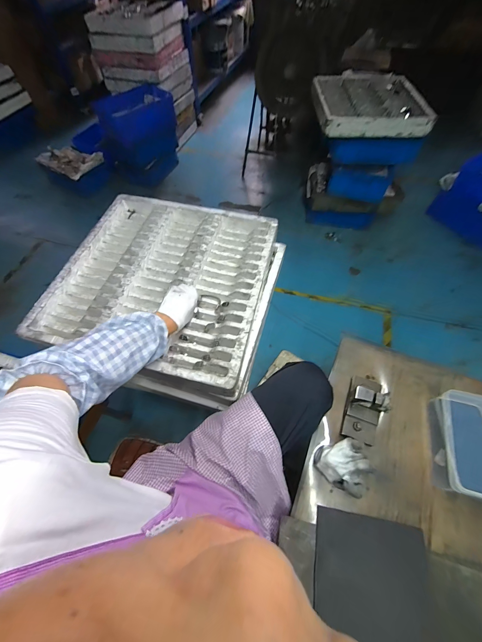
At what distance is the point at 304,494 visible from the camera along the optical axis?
498 mm

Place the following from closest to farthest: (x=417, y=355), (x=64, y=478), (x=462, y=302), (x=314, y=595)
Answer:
1. (x=64, y=478)
2. (x=314, y=595)
3. (x=417, y=355)
4. (x=462, y=302)

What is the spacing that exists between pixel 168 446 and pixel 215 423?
0.111 metres

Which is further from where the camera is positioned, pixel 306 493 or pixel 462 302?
pixel 462 302

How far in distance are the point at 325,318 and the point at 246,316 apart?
1161 millimetres

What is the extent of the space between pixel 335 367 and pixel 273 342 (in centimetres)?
94.6

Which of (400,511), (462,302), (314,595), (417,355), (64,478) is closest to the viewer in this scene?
(64,478)

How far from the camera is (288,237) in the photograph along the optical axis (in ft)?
6.025

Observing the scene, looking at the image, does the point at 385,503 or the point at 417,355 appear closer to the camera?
the point at 385,503

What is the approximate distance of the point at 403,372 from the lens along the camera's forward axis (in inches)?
23.75

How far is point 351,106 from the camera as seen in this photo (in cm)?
146.1

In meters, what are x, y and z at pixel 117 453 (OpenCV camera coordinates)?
(-0.322, 0.345, 0.680)

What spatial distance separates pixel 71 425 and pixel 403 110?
2.037 meters

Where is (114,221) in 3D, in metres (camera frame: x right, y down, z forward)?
(-0.418, -0.329, 0.864)

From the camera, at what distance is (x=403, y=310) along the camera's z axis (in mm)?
1621

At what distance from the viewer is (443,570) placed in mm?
438

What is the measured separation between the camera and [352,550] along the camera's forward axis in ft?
1.482

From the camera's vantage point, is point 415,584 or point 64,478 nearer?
point 64,478

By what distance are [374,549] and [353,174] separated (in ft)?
6.465

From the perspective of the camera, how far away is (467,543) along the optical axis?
462 millimetres

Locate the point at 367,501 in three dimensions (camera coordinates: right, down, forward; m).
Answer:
(0.234, 0.333, 0.481)

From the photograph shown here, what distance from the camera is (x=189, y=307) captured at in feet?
1.916

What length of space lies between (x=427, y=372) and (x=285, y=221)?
1656 millimetres
